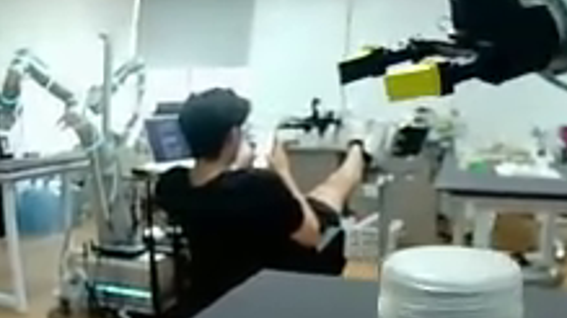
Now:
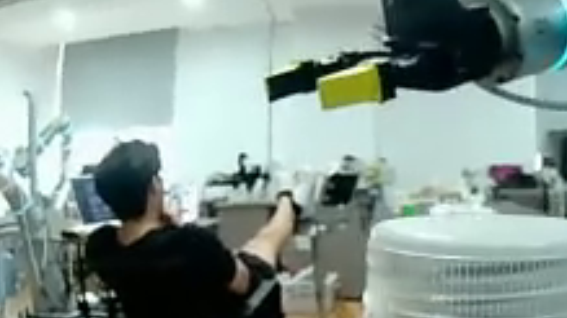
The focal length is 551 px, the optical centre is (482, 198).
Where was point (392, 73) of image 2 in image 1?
[451, 71]
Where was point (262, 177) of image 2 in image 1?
[334, 122]
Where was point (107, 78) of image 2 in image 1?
[184, 19]
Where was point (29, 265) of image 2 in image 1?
[97, 199]
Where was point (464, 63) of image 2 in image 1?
[520, 60]
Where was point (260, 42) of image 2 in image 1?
out of view
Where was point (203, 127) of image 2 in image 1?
[279, 69]
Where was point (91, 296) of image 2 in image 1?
[157, 230]
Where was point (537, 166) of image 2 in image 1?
out of view
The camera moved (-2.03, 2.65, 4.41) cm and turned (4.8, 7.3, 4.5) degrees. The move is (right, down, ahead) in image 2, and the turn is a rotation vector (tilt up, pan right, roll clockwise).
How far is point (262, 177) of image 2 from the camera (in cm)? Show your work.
In image 1: (334, 122)
Lens distortion: too large to triangulate
Depth ≈ 400.8 cm
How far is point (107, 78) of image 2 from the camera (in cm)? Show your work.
In image 1: (184, 19)
Lens distortion: too large to triangulate
Depth ≈ 441.7 cm
